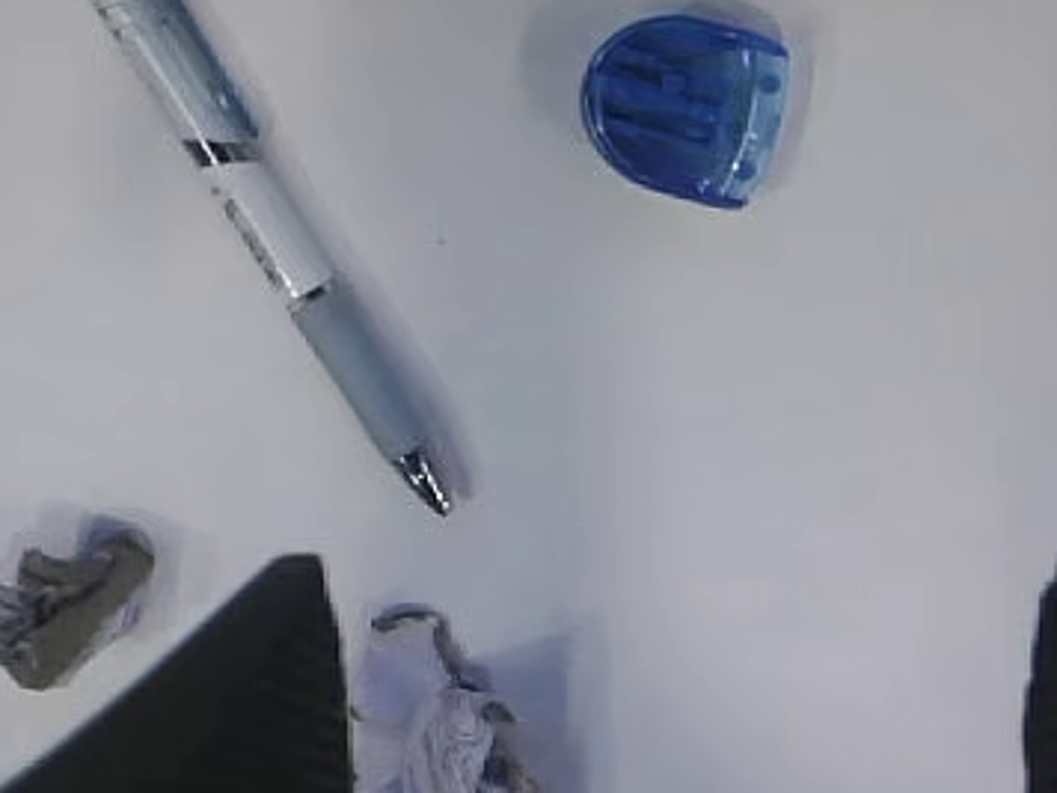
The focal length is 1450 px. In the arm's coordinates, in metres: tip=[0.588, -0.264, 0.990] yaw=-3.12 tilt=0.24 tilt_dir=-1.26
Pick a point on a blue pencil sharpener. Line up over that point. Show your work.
Blue pencil sharpener: pixel (681, 96)
Spot straight below the gripper: (723, 224)
Gap right in the image ≈ -0.008 m
Gap up in the image ≈ 0.028 m
Image right, in the arm's axes = (cos(yaw), sin(yaw)) = (cos(-3.12), sin(-3.12)) = (-1.000, -0.022)
Image up, in the arm's axes = (-sin(yaw), cos(yaw)) = (0.022, -1.000)
Move = gap right × image right + gap up × image up = -0.008 × (-1.000, -0.022) + 0.028 × (0.022, -1.000) = (0.009, -0.028) m
Target = tip + move = (0.588, -0.264) + (0.009, -0.028) = (0.597, -0.292) m
Distance to move = √(0.009² + (-0.028)²) = 0.029 m
Lined up before moving (within 0.02 m)? 0.029 ≥ 0.02, so no
